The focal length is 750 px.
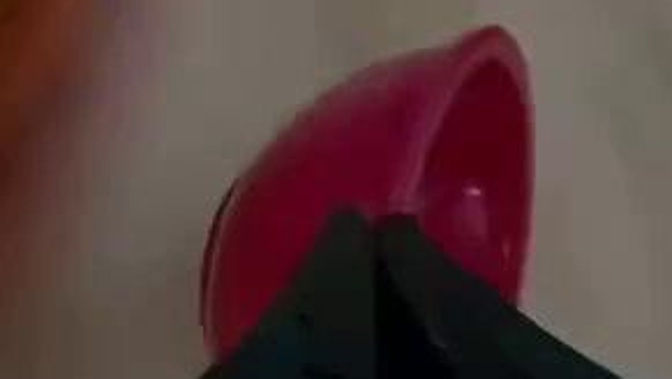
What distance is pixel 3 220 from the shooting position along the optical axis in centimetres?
20.8

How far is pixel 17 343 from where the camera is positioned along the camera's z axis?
206 millimetres

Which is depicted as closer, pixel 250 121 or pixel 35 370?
pixel 35 370

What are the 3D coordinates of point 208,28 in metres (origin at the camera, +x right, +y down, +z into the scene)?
(-0.041, -0.052, 0.237)

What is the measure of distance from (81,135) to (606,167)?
18.8cm

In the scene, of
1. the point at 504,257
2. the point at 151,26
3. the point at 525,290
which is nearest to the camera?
the point at 504,257

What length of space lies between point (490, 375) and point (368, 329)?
0.013 metres

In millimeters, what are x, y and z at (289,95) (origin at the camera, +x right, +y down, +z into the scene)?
(-15, -31, 243)

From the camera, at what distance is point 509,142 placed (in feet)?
0.642

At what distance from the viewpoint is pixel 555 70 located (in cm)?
28.2

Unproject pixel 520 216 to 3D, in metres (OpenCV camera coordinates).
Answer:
(0.050, 0.007, 0.204)

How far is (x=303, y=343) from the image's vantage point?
0.223 ft

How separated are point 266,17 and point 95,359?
118 millimetres

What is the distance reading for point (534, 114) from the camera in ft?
0.904

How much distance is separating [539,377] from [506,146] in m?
0.139

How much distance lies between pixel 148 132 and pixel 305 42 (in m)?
0.061

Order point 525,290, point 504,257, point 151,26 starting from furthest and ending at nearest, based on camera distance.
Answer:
point 525,290 → point 151,26 → point 504,257

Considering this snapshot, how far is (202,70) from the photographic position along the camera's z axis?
23.4 centimetres

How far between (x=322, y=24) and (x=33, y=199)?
108mm

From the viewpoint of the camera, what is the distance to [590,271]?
0.895 ft

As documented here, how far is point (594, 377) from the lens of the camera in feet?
0.209

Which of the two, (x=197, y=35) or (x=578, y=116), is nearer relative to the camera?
(x=197, y=35)

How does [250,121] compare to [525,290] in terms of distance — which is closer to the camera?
[250,121]
